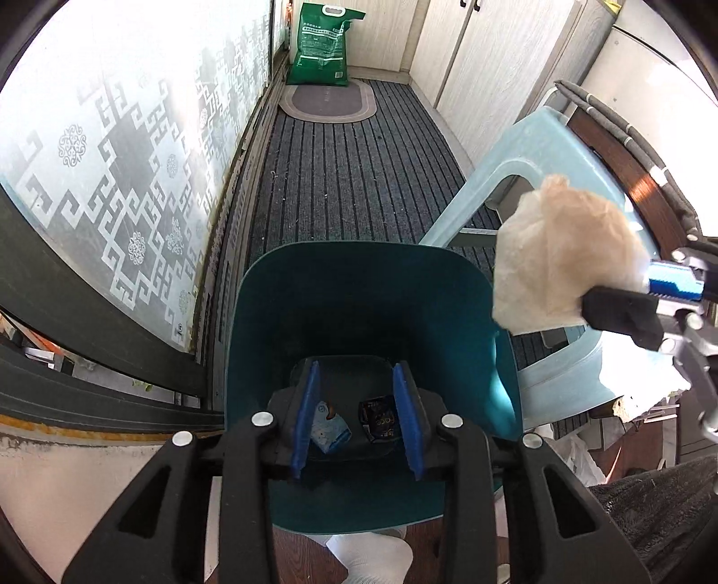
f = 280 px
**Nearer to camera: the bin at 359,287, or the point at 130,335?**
For the bin at 359,287 versus the point at 130,335, closer to the camera is the point at 130,335.

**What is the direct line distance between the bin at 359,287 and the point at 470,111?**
Straight-line distance, the bin at 359,287 to the point at 470,111: 73.1 centimetres.

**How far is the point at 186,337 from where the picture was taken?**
Along the camera's viewing axis, the point at 186,337 is 29.1 centimetres out.

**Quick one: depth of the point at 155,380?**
From the viewpoint of this photo, the point at 155,380 is 20.1 centimetres away.

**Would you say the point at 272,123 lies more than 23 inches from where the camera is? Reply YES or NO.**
YES.

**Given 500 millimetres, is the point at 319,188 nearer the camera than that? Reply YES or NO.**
NO.

